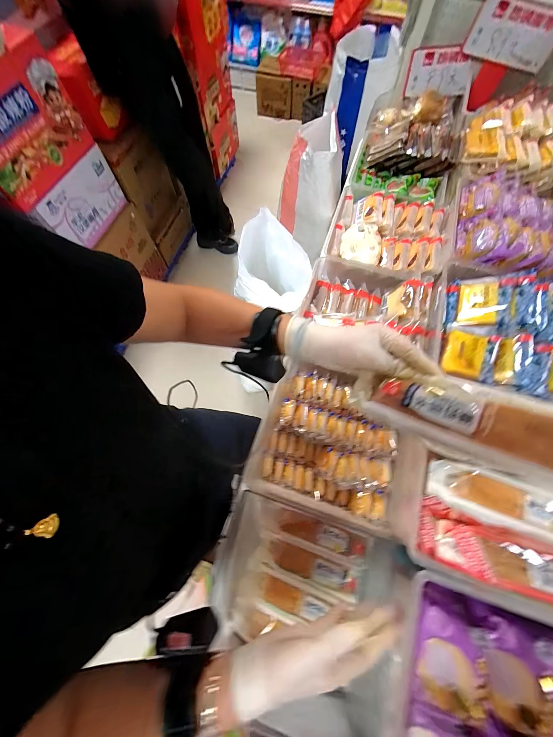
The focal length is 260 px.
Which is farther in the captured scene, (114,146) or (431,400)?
(114,146)

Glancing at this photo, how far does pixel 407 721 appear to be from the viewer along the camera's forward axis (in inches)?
13.94

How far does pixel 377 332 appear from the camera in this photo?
0.302 m

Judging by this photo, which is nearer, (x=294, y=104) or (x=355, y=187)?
(x=355, y=187)

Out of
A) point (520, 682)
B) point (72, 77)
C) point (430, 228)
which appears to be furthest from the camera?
point (72, 77)

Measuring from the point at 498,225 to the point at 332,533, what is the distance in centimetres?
77.3

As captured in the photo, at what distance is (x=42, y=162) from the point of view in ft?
2.826

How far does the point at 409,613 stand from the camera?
1.265 ft

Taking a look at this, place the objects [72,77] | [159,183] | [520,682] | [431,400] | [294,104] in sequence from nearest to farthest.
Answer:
[431,400] < [520,682] < [72,77] < [159,183] < [294,104]

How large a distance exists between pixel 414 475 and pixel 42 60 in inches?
57.70

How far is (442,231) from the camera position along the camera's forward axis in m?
0.711

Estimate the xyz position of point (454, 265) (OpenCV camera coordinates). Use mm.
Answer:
(399, -231, 589)

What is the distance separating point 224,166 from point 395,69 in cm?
108.9

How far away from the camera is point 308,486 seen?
0.584 meters

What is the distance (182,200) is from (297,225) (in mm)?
768

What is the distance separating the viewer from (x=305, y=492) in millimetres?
584

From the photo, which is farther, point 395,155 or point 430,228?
point 395,155

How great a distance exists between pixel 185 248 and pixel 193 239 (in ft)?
0.243

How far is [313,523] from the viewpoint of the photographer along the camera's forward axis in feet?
1.845

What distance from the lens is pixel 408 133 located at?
0.815m

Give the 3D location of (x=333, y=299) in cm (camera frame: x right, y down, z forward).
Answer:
(16.3, -19.5, 74.7)

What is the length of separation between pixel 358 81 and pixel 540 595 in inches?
62.67

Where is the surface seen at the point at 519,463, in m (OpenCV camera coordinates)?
(0.203, 0.079, 0.219)
